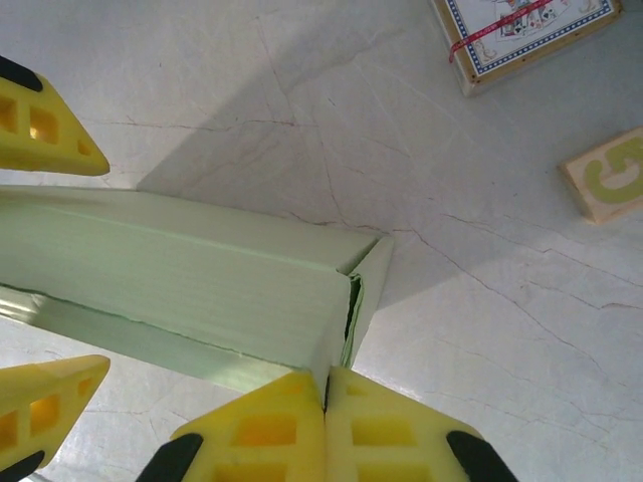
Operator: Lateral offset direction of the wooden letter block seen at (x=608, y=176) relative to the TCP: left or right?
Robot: Right
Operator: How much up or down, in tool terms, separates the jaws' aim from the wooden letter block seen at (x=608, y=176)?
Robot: 26 mm up
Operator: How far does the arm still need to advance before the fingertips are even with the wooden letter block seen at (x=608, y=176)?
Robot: 88 mm
